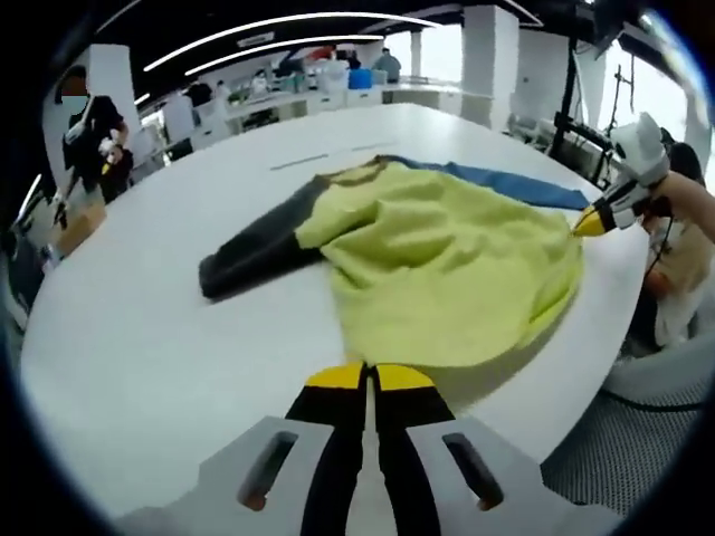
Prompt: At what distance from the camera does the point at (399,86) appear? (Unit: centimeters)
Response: 245.4 centimeters

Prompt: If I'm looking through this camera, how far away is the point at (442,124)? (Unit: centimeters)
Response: 65.7 centimeters

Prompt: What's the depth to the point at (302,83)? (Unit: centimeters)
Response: 407.9 centimeters

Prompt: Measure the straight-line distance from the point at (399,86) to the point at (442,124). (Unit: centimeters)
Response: 257.7 centimeters

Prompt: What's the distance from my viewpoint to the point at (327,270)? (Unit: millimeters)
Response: 229 millimeters

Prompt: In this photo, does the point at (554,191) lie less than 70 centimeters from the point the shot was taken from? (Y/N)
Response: Y

